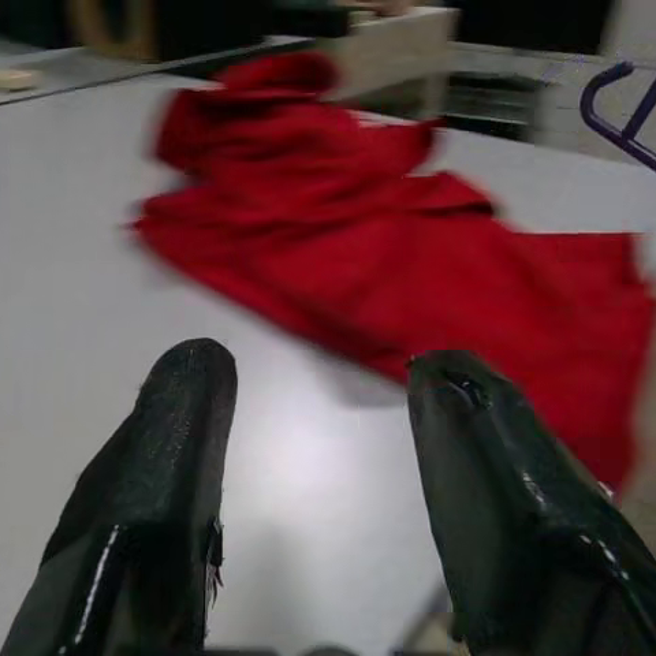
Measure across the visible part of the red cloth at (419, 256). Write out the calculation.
Real size ~ 27.0 cm
Edge pixels: (167, 117), (638, 378)
Apparent size = sqrt((638 - 167)**2 + (378 - 117)**2) = 538 px
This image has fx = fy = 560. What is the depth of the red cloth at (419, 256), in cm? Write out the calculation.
Distance = focal length * real size / apparent size = 560 * 27.0 / 538 = 28.1 cm
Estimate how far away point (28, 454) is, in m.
0.213
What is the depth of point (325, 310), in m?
0.246
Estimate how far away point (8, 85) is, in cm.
74.2
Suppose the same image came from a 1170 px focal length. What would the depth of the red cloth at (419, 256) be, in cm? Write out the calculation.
Distance = focal length * real size / apparent size = 1170 * 27.0 / 538 = 58.7 cm
